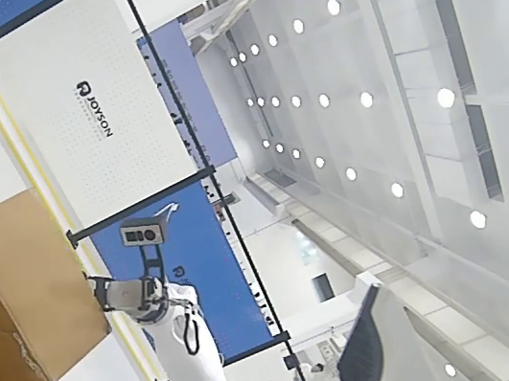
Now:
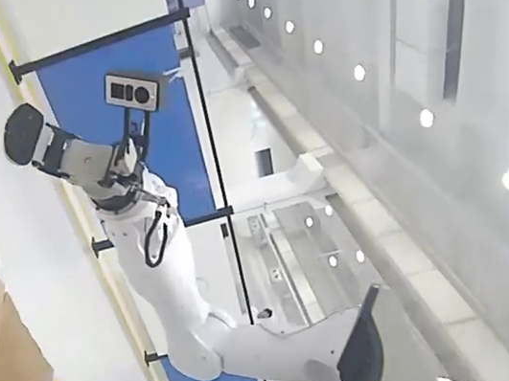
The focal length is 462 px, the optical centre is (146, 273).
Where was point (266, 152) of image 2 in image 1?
[322, 278]
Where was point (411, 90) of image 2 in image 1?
[454, 196]
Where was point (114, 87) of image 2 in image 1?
[128, 234]
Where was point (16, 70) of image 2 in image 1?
[73, 237]
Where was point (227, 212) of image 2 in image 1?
[284, 337]
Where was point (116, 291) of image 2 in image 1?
out of view
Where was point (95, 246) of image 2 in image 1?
out of view
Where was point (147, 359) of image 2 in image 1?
out of view
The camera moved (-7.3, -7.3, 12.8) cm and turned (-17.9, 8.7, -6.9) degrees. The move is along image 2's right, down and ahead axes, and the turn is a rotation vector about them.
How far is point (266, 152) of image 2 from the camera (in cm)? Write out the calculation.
Same point in image 1: (322, 278)
Lens distortion: small
With the camera's turn undone = (322, 278) rotated by (17.9, -8.7, 6.9) degrees = (257, 150)
Disparity in x = 257 - 266 = -9 px, too small to triangulate
Estimated depth ≈ 634.2 cm
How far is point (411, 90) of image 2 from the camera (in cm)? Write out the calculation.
Same point in image 1: (454, 196)
Lens distortion: too large to triangulate
Estimated depth ≈ 534.3 cm
